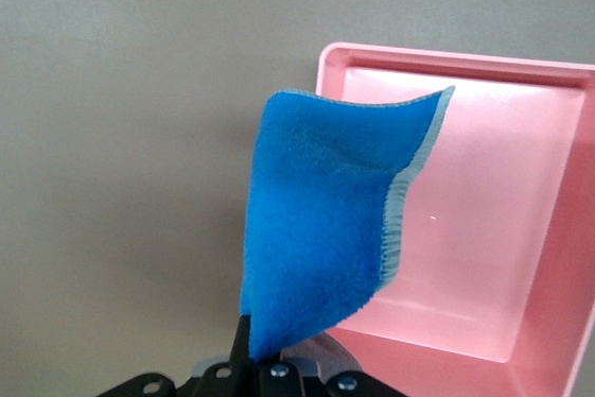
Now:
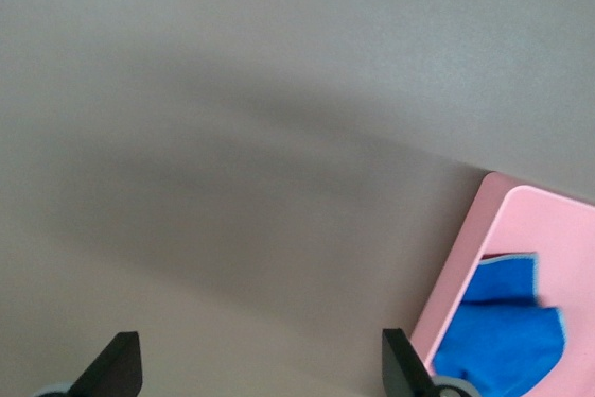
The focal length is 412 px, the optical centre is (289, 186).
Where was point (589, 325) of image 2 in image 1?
[499, 215]
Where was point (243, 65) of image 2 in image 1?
[91, 12]
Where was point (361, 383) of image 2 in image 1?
hidden
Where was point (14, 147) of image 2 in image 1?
out of view
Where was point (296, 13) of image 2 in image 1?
out of view
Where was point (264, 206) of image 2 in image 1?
[144, 153]
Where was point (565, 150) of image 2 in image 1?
[418, 20]
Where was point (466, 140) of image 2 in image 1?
[315, 35]
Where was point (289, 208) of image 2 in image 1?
[166, 150]
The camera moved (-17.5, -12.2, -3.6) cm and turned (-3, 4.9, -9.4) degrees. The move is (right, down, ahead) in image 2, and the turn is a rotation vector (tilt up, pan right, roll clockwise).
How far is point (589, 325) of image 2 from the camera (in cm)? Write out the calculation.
Match in image 1: (499, 215)
Lens distortion: small
Without the rotation = (499, 215) rotated by (3, -4.9, 9.4) degrees = (450, 222)
Shift in x = 450 - 589 = -139 px
Pixels from centre = 450 - 289 = 161 px
Depth = (focal length · move right - pixels from centre · move ahead) / shift = (412 · (-17.5) - 161 · (-3.6)) / (-139) = (-7210 - (-579.6)) / (-139) = -6630.4 / (-139) = 47.7 cm
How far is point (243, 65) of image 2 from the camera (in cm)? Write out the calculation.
Match in image 1: (91, 12)
Lens distortion: small
Without the rotation = (91, 12) rotated by (3, -4.9, 9.4) degrees = (76, -58)
Shift in x = 76 - 243 = -167 px
Pixels from centre = 76 - 289 = -213 px
Depth = (focal length · move right - pixels from centre · move ahead) / shift = (412 · (-17.5) - (-213) · (-3.6)) / (-167) = (-7210 - 766.8) / (-167) = -7976.8 / (-167) = 47.8 cm
